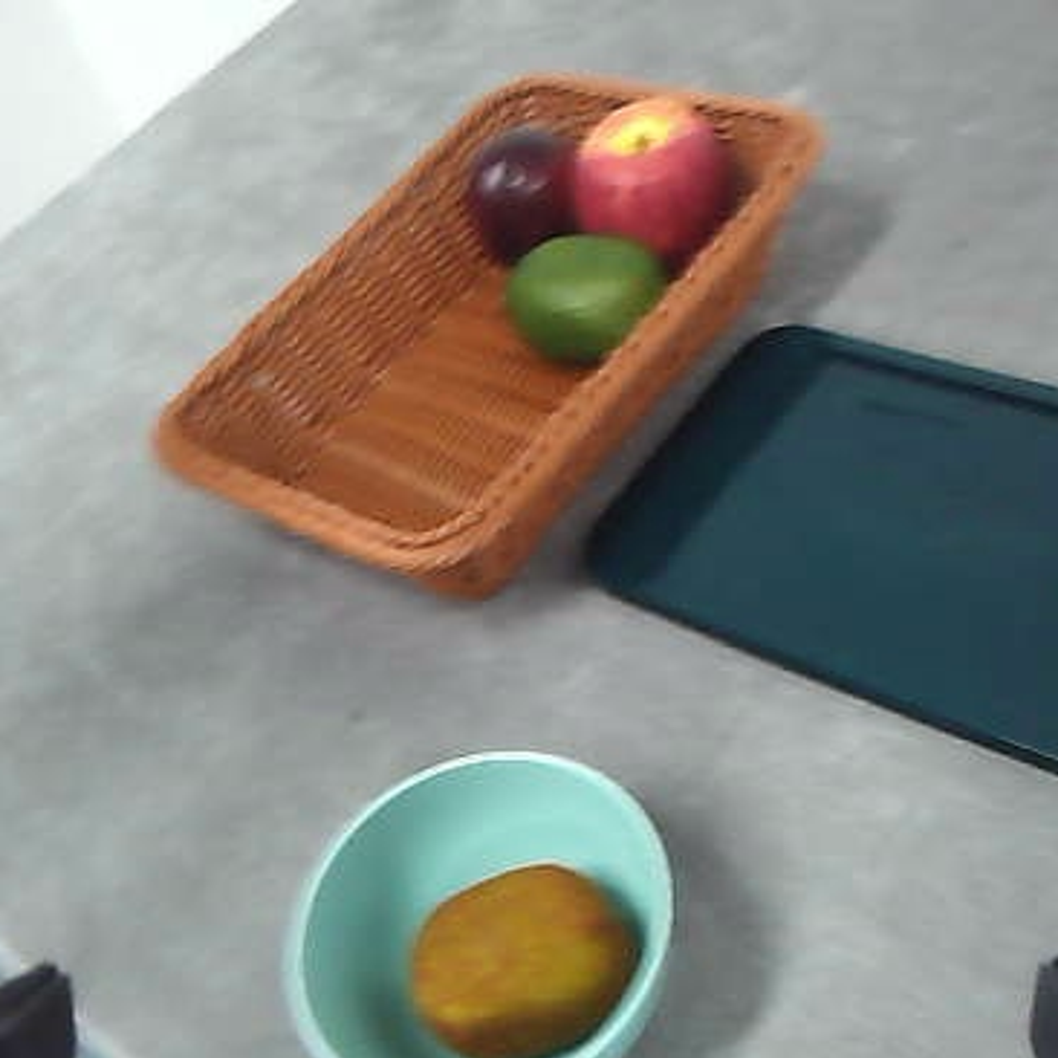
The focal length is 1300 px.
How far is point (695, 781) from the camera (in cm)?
46.8
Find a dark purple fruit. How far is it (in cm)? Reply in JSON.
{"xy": [518, 189], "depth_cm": 59.9}
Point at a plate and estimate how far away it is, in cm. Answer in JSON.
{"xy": [995, 553], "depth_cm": 48.7}
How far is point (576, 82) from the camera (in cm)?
63.5
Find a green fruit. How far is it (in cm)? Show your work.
Location: (591, 296)
Edge pixels: (529, 343), (631, 241)
Apparent span = sqrt((631 - 529)**2 + (343 - 241)**2) = 144 px
Physical span ~ 6.2 cm
Depth = focal length * physical span / apparent span = 1300 * 6.2 / 144 = 56.0 cm
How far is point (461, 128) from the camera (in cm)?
64.0
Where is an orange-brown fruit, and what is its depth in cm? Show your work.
Location: (524, 964)
Edge pixels: (421, 1016), (625, 914)
Apparent span = sqrt((625 - 421)**2 + (1016 - 914)**2) = 228 px
Physical span ~ 7.1 cm
Depth = focal length * physical span / apparent span = 1300 * 7.1 / 228 = 40.5 cm
